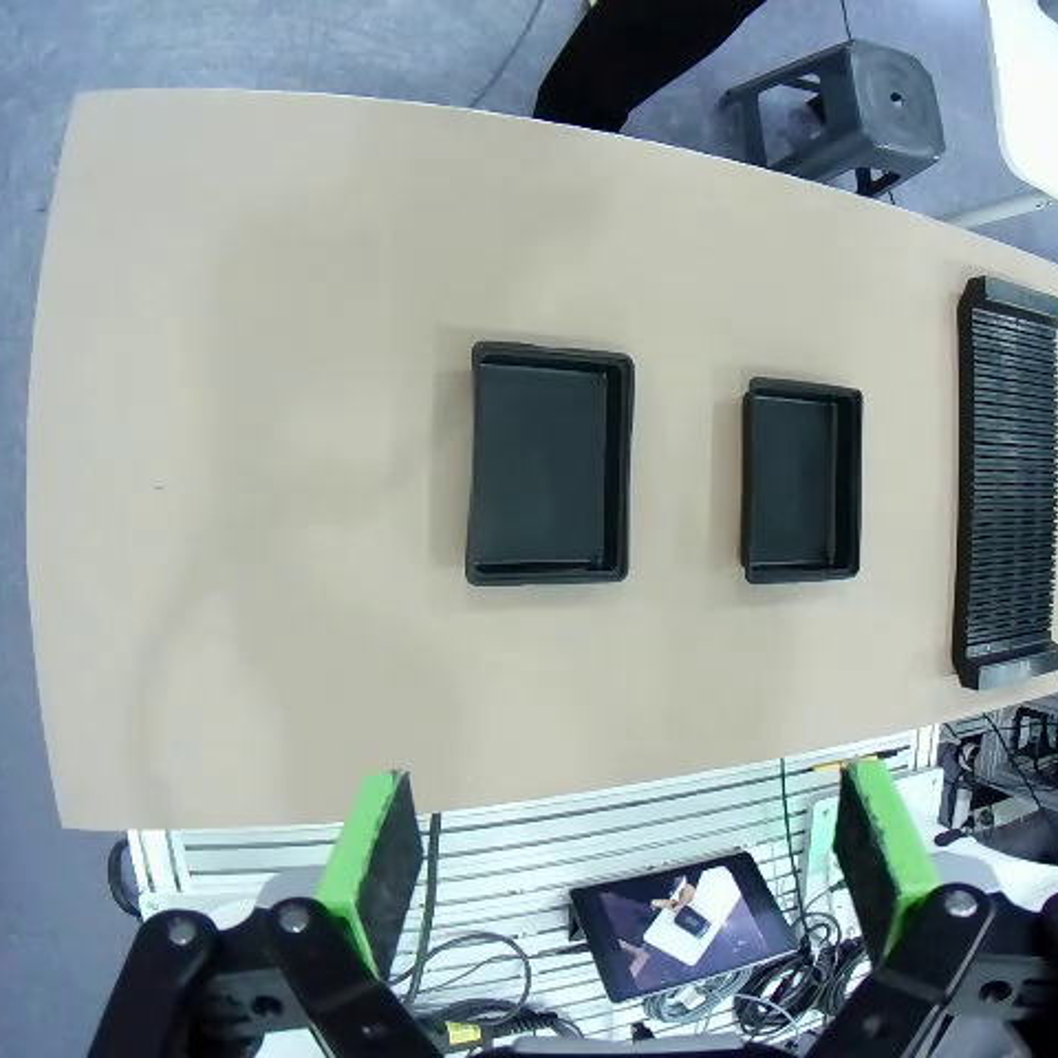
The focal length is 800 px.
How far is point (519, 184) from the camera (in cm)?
62.2
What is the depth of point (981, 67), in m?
2.04
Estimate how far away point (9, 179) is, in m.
1.04
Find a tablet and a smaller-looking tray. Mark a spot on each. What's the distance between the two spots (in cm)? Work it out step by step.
Tablet: pixel (686, 924), depth ~ 84.4 cm
Smaller-looking tray: pixel (799, 424), depth ~ 76.2 cm
Offset across the image ~ 56.6 cm
Depth offset = 84.4 - 76.2 = 8.2 cm
Total distance = sqrt(offset across the image**2 + depth offset**2) = sqrt(56.6**2 + 8.2**2) = 57.2 cm
